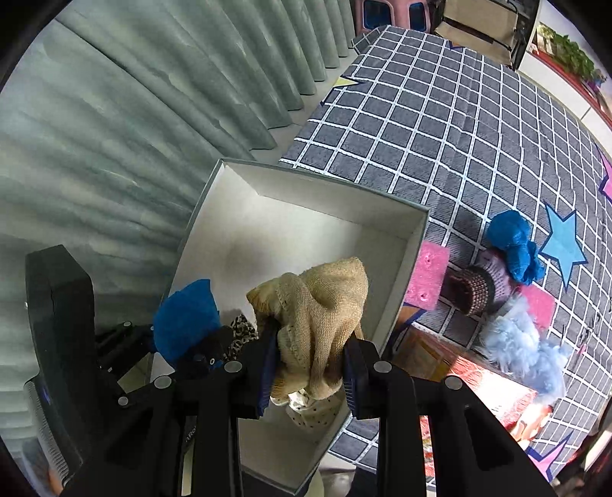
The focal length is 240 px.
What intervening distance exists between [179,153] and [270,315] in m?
0.76

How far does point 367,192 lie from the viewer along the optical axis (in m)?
0.18

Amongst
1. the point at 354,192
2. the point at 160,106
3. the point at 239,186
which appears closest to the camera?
the point at 354,192

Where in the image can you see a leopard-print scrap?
[241, 337]

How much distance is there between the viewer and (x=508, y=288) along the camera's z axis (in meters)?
0.18

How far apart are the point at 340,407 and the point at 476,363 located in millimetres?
155

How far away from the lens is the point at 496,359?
15.9cm

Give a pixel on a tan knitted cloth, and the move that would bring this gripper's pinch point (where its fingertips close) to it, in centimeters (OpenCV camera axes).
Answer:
(321, 317), offset (0.4, -1.4, -3.9)

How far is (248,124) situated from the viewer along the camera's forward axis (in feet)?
2.54

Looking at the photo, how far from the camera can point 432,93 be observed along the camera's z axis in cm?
26.4

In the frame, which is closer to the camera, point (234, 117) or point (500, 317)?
point (500, 317)

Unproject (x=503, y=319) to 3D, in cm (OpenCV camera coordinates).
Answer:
(18.3, 5.4, 16.0)

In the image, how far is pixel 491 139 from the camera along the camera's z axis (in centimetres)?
23.4

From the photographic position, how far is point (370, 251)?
25.9cm

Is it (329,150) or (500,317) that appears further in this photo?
(329,150)

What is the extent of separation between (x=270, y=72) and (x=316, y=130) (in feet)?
2.25

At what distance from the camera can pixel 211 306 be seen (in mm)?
159

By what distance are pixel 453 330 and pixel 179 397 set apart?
0.27 m

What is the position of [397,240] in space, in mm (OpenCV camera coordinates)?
(100, -23, 252)
